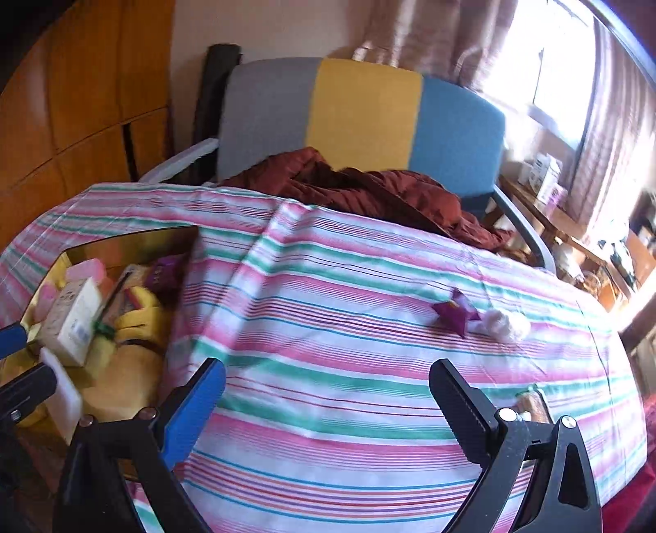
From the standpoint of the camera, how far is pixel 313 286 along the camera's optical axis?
11.76 inches

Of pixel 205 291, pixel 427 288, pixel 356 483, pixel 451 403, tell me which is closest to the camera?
pixel 451 403

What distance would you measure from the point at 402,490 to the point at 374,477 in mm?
29

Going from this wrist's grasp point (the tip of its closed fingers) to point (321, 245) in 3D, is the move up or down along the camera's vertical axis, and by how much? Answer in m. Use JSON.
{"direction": "up", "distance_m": 0.096}

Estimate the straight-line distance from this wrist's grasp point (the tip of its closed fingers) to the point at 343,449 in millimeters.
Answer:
107

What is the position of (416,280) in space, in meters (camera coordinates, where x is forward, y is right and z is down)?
(0.336, 0.125, -0.010)

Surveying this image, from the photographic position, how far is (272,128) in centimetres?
80.7

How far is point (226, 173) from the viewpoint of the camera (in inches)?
36.62

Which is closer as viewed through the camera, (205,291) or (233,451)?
(233,451)

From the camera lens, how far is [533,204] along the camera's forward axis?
0.735 metres

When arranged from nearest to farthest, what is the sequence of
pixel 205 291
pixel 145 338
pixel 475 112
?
pixel 145 338 → pixel 205 291 → pixel 475 112

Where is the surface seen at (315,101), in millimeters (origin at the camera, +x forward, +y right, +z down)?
(734, -43, -673)

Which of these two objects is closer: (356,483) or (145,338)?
(356,483)

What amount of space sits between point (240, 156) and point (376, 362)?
968 mm

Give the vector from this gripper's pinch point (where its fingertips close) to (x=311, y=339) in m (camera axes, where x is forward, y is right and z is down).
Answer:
(0.119, -0.016, 0.015)

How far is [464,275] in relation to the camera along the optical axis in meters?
0.358

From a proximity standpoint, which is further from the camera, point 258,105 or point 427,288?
point 258,105

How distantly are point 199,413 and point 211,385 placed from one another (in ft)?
0.053

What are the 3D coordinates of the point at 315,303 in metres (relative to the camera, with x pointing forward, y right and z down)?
(0.281, -0.013, 0.018)

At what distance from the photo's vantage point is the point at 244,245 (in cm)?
33.7

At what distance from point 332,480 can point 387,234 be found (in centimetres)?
35.6

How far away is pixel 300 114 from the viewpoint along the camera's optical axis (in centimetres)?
76.5

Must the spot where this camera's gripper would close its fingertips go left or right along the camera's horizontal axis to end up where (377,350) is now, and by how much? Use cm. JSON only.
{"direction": "right", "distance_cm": 5.1}

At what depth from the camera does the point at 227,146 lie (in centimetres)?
86.2

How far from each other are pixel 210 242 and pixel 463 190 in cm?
90.3

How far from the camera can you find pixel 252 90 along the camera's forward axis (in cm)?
73.0

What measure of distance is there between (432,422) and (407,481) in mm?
64
